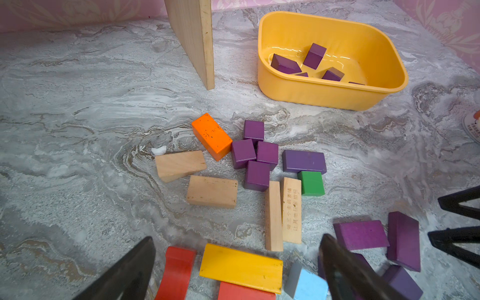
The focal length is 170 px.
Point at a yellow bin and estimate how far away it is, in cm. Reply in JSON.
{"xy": [362, 53], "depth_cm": 34.8}
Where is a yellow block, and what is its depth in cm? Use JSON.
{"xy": [230, 266], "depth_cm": 18.5}
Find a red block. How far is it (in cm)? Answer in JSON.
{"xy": [180, 257], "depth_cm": 17.3}
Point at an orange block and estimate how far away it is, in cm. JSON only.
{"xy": [210, 134], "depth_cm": 23.7}
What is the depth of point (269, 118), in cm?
29.4
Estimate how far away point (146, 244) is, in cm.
8.8
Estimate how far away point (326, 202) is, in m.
0.241
